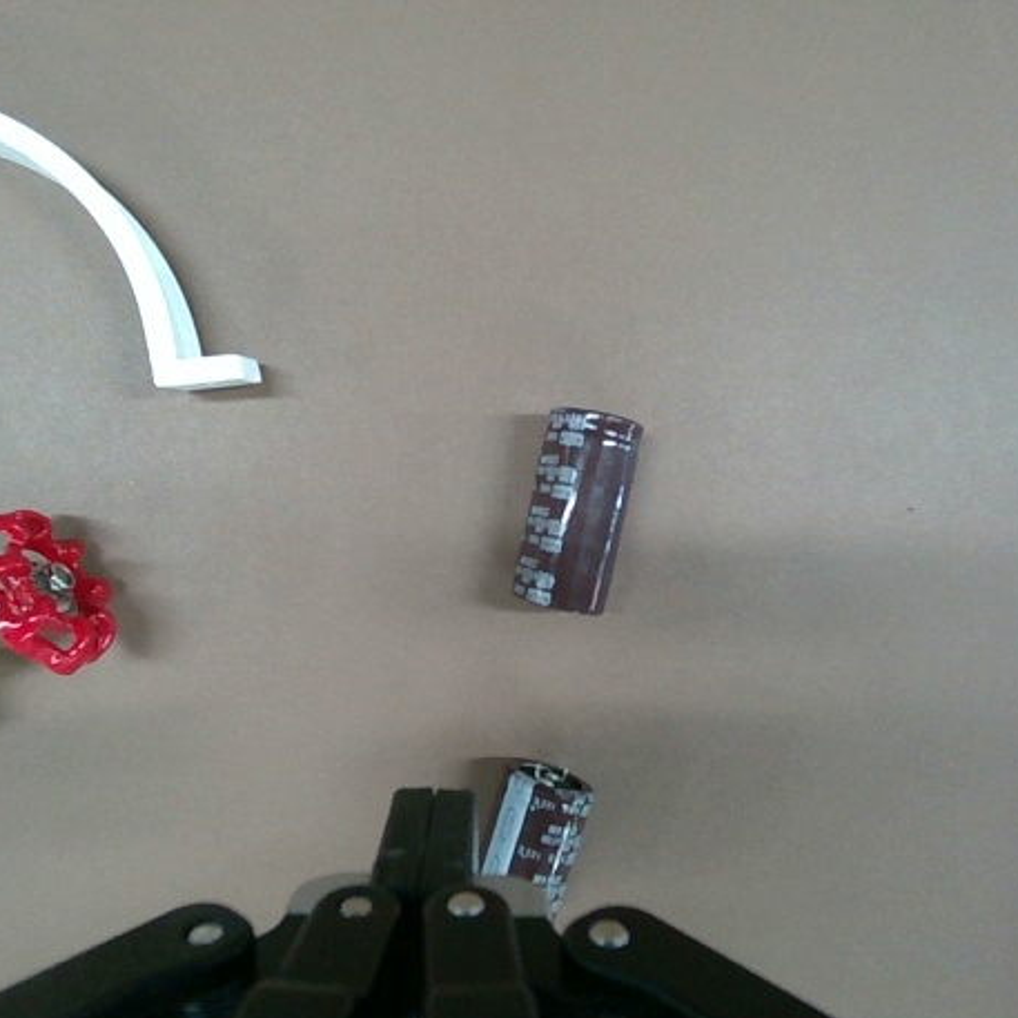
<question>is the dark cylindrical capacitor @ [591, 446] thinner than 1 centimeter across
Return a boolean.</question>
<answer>False</answer>
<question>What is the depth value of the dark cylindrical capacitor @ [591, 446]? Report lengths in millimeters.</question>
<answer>About 261 millimeters.</answer>
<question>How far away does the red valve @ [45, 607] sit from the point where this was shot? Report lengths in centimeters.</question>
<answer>About 23 centimeters.</answer>
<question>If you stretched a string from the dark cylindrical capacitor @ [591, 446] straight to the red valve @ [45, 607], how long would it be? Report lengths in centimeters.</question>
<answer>About 16 centimeters.</answer>
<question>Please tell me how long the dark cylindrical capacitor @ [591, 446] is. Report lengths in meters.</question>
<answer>About 0.06 meters.</answer>
